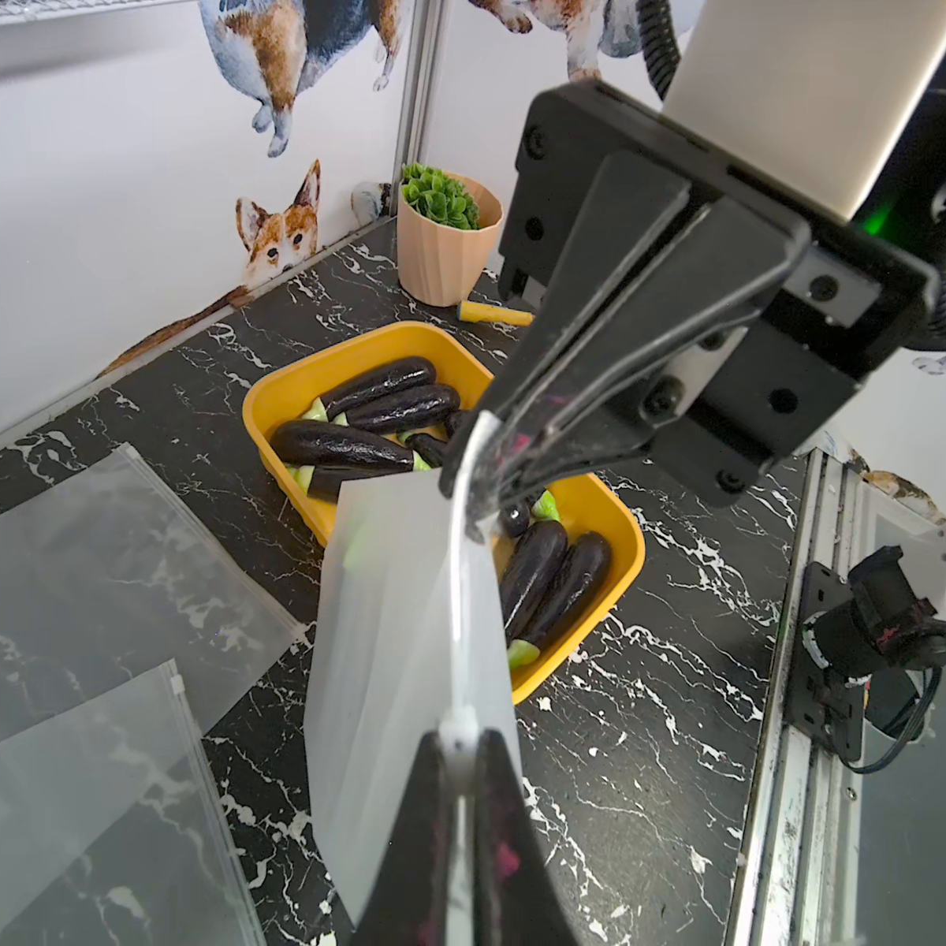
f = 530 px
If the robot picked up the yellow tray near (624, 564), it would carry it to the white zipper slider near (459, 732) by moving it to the left in the frame.
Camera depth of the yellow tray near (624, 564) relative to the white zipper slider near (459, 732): farther.
